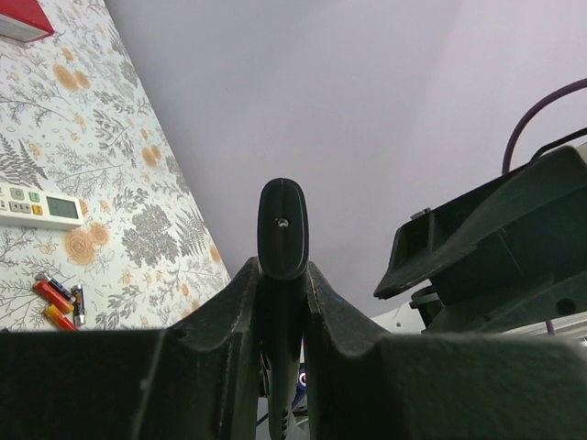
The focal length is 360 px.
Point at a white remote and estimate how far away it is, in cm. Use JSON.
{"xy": [25, 206], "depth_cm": 34.0}
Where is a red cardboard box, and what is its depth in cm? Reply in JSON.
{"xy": [25, 23], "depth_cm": 40.9}
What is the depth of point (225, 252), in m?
0.839
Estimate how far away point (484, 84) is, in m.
0.701
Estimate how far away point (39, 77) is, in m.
0.460
